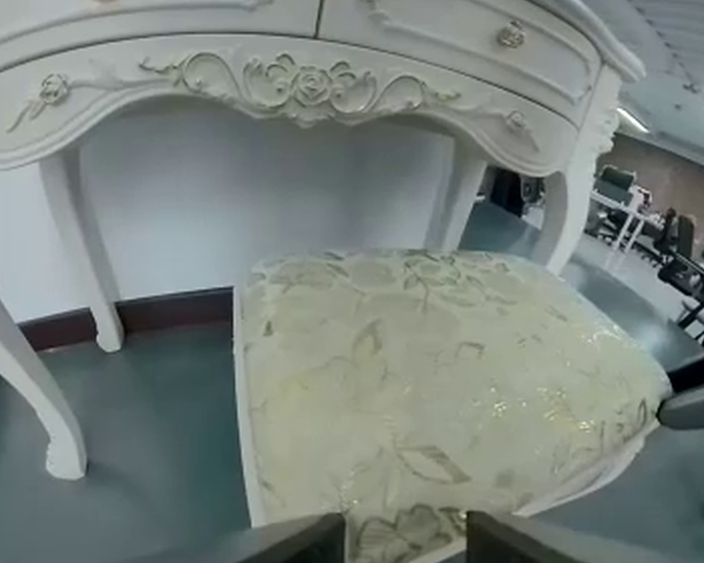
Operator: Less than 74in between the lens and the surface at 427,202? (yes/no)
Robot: Yes.
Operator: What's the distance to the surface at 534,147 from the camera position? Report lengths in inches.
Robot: Around 14.7in.
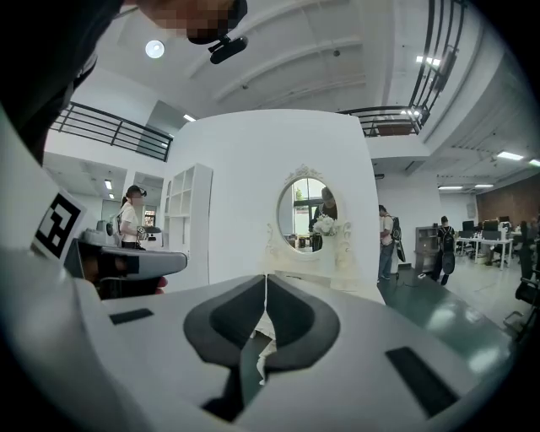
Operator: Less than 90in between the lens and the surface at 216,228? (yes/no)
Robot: Yes.
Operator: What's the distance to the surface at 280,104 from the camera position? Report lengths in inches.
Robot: Around 149.0in.
